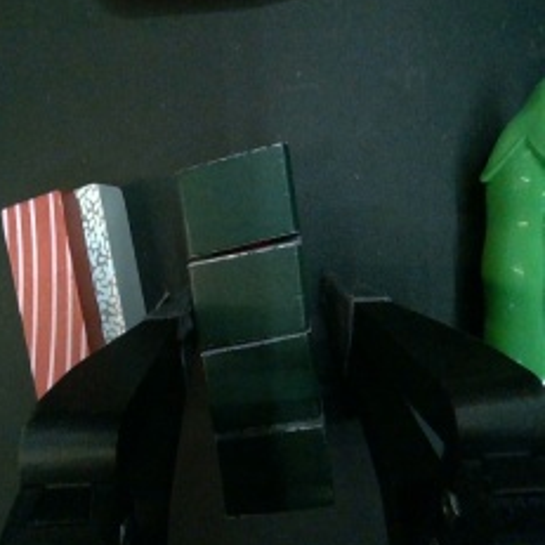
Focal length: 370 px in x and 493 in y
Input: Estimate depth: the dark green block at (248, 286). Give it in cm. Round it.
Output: 12 centimetres
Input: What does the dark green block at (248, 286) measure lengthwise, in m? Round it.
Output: 0.04 metres
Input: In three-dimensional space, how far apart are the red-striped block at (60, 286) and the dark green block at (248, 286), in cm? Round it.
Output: 7 centimetres
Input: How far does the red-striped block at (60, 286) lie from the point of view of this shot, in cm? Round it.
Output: 14 centimetres
